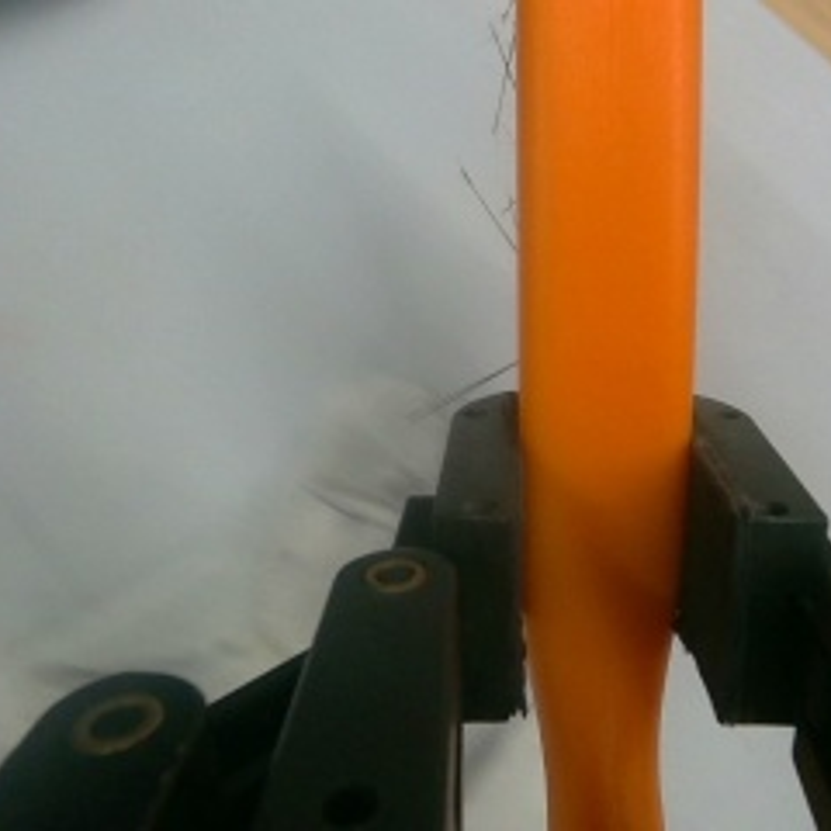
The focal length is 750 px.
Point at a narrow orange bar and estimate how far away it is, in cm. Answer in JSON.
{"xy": [607, 50], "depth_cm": 8.1}
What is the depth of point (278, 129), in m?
0.23
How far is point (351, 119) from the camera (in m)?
0.24
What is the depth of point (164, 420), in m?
0.20
